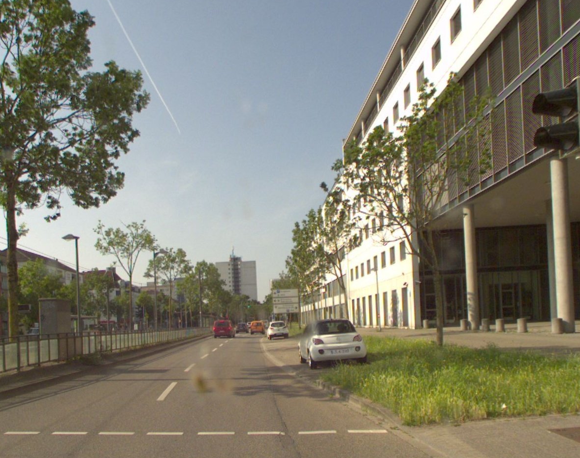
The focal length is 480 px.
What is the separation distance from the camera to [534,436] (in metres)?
5.77

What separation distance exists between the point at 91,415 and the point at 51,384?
5172 millimetres

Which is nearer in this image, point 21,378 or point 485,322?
point 21,378

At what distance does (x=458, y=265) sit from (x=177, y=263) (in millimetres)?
21538

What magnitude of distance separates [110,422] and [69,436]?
0.94m

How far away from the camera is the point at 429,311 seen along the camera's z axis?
37.3 metres

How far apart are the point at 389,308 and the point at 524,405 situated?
117 feet

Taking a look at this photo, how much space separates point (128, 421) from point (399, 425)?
13.3 feet

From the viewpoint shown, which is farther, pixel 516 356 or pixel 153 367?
pixel 153 367

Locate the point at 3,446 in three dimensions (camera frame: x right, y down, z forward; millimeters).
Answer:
(-3699, 2722, 5292)

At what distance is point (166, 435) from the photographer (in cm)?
604

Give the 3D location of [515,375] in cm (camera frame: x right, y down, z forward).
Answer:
(391, 260, 887)

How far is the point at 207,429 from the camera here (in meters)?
6.40

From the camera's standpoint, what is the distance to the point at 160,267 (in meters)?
36.5

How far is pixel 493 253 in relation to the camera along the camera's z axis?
37590 millimetres

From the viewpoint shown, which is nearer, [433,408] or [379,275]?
[433,408]

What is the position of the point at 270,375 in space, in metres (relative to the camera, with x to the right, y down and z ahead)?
(-0.57, 4.08, 13.19)

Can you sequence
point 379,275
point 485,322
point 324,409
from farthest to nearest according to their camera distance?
1. point 379,275
2. point 485,322
3. point 324,409

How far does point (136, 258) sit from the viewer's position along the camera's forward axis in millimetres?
26226

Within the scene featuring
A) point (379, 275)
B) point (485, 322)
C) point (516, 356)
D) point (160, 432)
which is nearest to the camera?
point (160, 432)

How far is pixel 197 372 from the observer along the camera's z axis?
1410cm

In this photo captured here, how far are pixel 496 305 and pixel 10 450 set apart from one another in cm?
4224

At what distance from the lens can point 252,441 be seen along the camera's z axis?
5.80 m
